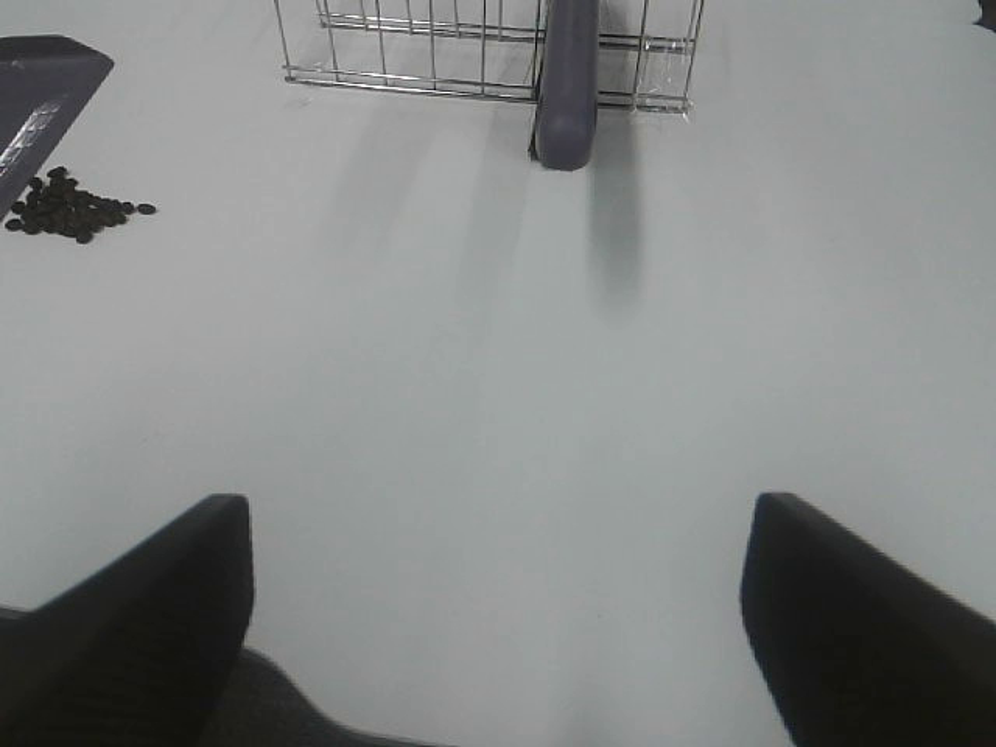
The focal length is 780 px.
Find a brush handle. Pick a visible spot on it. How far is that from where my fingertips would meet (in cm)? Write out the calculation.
Where the fingertips would meet: at (499, 549), depth ≈ 12.0 cm
Brush handle: at (567, 77), depth ≈ 37.1 cm
Ahead = object depth − fingertip depth = 37.1 − 12.0 = 25.1 cm
Right of the fingertips ≈ 3.3 cm
Down from the fingertips ≈ -16.0 cm
Straight-line distance = √(ahead² + right² + down²) = √(25.1² + 3.3² + (-16.0)²) = 29.9 cm
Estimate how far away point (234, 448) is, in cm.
39.5
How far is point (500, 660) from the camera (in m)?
0.333
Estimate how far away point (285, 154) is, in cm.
53.4
